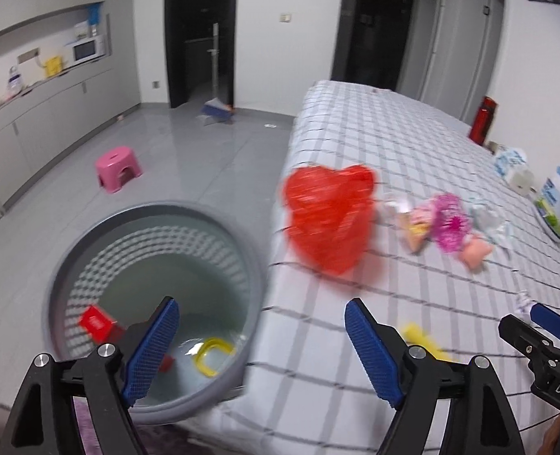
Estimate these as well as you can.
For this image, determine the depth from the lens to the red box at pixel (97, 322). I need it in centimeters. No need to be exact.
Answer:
23
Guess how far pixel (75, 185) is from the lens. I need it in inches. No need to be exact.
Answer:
55
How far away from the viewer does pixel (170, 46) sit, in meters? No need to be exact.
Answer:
1.97
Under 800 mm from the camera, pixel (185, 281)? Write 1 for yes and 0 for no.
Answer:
1
